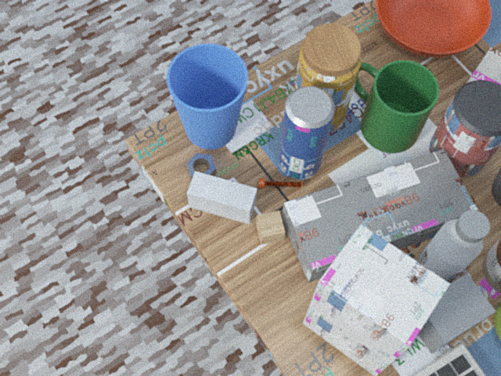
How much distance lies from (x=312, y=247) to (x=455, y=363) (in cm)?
19.6

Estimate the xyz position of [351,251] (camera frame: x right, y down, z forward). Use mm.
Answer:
(93, 59, 615)

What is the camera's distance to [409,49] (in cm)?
86.7

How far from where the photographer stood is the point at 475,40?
87.6cm

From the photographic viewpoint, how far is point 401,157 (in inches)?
33.02

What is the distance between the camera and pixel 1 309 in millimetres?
1486

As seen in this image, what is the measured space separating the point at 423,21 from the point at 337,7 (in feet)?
3.195

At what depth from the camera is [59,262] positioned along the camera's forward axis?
1.534 meters

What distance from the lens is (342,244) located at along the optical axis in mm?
736

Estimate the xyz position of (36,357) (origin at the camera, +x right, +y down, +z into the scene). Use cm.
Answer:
(-46.3, 36.6, 144.3)

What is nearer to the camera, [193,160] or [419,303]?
[419,303]

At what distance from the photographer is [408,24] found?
3.024 feet

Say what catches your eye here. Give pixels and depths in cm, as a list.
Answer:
- cup (207,89): 83.2 cm
- mug (401,95): 85.0 cm

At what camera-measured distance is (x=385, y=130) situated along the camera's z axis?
79.8cm

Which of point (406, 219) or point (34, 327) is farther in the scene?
point (34, 327)

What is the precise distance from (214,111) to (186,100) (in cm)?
10.3

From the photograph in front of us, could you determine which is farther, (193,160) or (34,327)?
(34,327)

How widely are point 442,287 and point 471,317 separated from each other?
11.9cm
